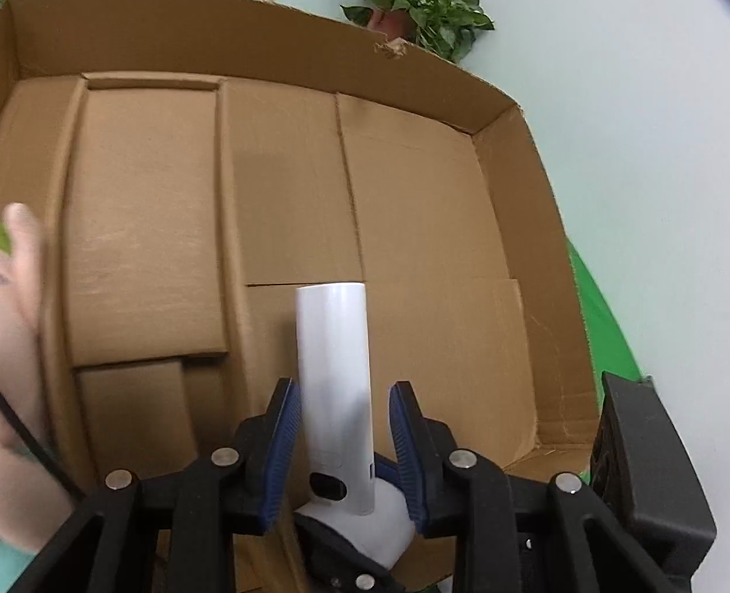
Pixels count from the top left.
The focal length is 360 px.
Measured from the camera, the closer of the spot at pixel (615, 256) and the open brown cardboard box at pixel (533, 300) is the open brown cardboard box at pixel (533, 300).
Looking at the spot at pixel (545, 299) and the spot at pixel (138, 261), the camera sits closer to the spot at pixel (138, 261).
The direct distance between the open brown cardboard box at pixel (533, 300) and the spot at pixel (138, 261) works out to 311mm.
The spot at pixel (113, 125) appears at a camera distance of 116mm.
Going straight from the spot at pixel (545, 299) to the spot at pixel (615, 256) covers 431mm.
The z-distance from the camera to the spot at pixel (104, 259) is 114mm.
Measured from the camera, the spot at pixel (409, 206) is 275mm away.
